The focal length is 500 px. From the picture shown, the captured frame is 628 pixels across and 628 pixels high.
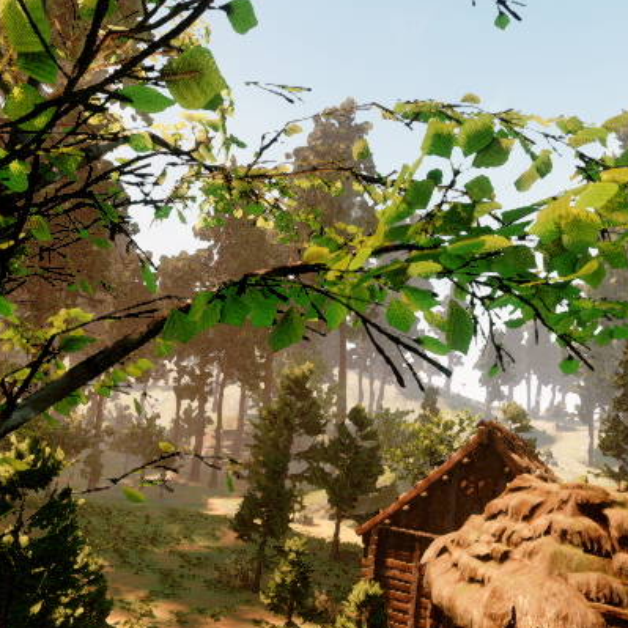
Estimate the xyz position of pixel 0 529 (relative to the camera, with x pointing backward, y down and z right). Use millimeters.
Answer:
(-23832, 10740, -15505)

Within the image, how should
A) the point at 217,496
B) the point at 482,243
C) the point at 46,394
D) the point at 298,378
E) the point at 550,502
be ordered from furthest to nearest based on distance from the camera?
the point at 217,496, the point at 298,378, the point at 550,502, the point at 46,394, the point at 482,243

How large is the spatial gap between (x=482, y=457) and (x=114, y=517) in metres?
22.5

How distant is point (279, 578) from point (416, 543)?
555 centimetres

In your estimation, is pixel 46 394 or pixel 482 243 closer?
pixel 482 243

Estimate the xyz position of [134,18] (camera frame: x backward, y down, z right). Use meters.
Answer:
(-37.36, -19.99, -12.33)

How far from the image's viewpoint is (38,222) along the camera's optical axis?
3.76m

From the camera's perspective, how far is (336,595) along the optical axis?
21.4 meters

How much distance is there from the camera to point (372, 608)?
58.8ft

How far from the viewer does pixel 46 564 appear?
7888mm

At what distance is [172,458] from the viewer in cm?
4168

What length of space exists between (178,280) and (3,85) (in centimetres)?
5166

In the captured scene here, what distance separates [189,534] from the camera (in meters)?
29.2

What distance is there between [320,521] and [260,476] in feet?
44.6

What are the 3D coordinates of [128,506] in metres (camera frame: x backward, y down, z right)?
(-35.01, 14.00, -13.43)

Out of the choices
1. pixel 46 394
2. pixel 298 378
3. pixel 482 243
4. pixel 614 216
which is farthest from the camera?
pixel 298 378

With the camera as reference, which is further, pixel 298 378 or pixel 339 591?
pixel 298 378

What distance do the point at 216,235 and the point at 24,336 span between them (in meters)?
54.1

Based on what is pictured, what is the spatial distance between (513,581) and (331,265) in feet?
25.4

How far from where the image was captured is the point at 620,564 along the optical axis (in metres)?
9.19

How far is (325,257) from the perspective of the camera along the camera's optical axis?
415 cm

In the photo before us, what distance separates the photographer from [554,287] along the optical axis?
13.2ft

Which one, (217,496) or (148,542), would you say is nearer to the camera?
(148,542)
